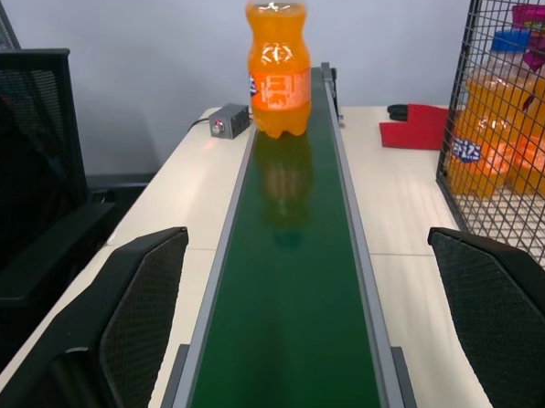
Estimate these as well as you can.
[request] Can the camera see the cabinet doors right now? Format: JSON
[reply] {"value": false}
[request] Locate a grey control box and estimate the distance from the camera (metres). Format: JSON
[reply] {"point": [229, 121], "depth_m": 0.58}
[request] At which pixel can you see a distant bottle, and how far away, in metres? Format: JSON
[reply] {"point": [279, 69], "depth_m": 0.35}
